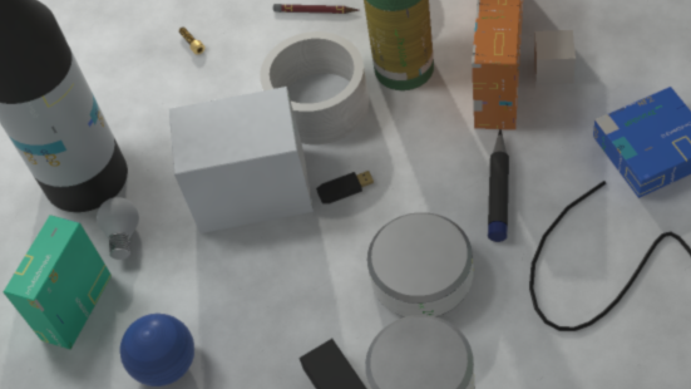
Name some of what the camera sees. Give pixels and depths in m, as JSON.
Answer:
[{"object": "marker", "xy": [498, 192], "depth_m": 0.912}, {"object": "ball", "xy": [157, 349], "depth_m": 0.826}, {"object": "bottle", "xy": [396, 6], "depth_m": 0.920}]

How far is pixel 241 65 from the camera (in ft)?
3.446

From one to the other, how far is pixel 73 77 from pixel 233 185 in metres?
0.150

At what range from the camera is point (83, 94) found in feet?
2.927

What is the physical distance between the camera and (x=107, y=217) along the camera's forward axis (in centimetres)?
92.8

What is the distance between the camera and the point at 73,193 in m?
0.951

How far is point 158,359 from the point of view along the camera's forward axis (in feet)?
2.710

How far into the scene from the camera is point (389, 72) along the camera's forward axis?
3.255ft

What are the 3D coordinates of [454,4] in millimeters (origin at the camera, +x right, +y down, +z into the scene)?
(107, -186, 1063)

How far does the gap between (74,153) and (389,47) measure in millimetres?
283

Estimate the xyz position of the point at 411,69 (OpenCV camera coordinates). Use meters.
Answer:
(0.060, -0.113, 0.987)

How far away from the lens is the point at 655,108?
3.053 ft

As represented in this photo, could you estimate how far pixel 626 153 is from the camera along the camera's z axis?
90.7cm

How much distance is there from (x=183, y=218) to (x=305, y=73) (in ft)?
0.606

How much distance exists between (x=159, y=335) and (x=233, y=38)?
356 mm
